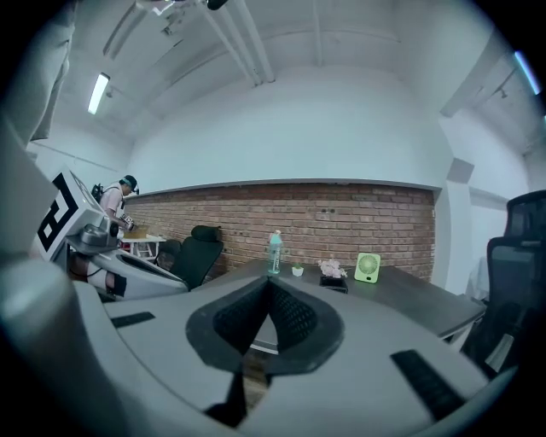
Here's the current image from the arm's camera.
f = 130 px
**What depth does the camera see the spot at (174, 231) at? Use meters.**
1.474

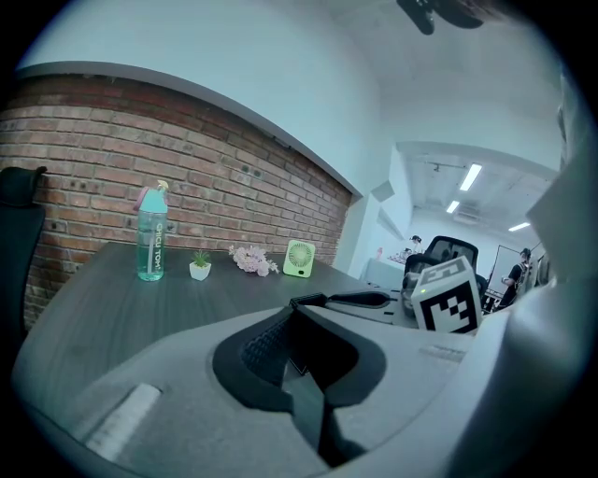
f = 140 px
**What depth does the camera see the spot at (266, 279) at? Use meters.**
0.538

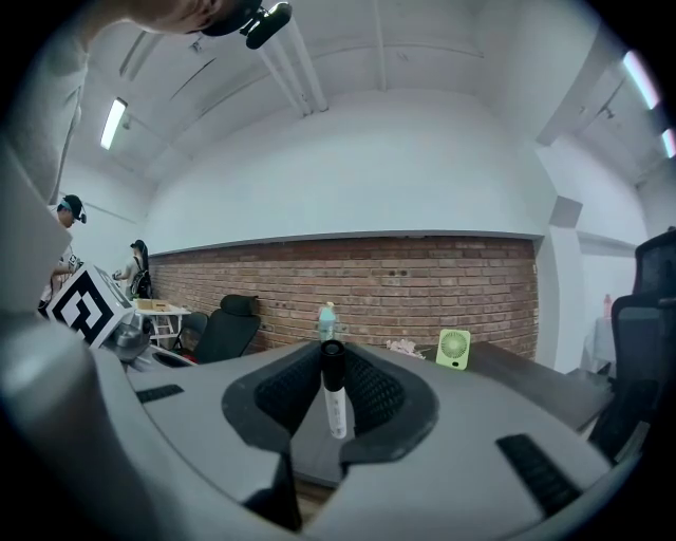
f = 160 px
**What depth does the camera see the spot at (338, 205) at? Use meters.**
0.977

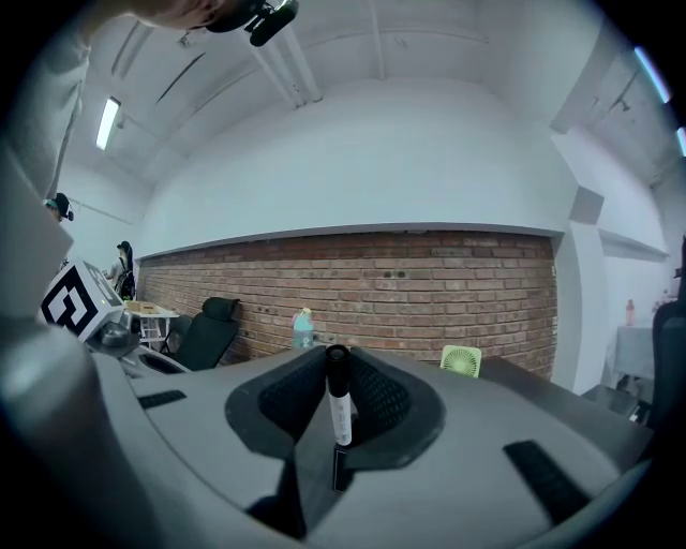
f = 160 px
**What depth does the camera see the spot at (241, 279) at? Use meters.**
1.067

